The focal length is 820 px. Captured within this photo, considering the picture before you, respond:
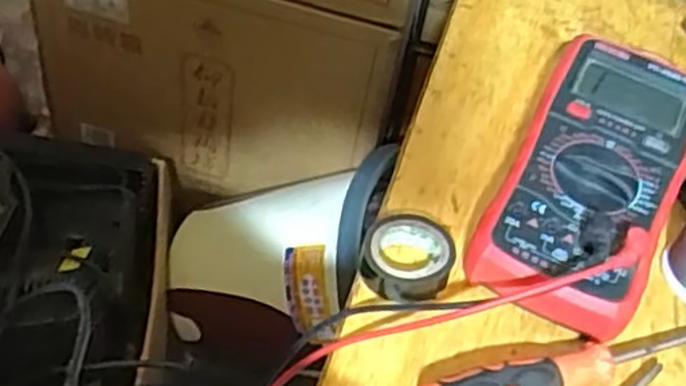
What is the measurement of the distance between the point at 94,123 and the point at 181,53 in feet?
0.55

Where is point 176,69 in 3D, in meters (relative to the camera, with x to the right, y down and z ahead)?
(-0.174, -0.129, 0.872)

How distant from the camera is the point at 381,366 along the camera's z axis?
39.7cm

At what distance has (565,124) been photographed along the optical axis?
0.46m

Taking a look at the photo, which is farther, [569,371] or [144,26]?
[144,26]

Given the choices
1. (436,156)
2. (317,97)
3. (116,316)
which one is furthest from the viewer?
(317,97)

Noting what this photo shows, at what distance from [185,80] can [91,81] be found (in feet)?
0.37

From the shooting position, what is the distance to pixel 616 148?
1.472ft

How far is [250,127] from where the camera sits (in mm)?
911

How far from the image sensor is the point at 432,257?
0.43 m

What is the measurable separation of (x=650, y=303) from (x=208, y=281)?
527mm

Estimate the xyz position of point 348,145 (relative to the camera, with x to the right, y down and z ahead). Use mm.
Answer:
(6, -51, 903)

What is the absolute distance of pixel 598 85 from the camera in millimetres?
476

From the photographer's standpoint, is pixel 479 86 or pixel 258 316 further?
pixel 258 316

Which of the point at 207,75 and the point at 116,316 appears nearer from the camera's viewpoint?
the point at 116,316

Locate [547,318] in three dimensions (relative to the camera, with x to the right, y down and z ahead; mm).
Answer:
(103, 63, 414)

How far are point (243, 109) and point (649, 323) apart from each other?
556 mm

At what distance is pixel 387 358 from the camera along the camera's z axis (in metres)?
0.40

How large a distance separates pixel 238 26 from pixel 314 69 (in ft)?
0.28

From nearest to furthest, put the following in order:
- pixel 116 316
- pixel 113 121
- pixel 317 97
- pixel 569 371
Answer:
1. pixel 569 371
2. pixel 116 316
3. pixel 317 97
4. pixel 113 121

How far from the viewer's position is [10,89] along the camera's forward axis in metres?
0.99

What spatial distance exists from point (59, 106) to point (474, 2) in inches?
21.53

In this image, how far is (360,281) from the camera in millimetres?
423
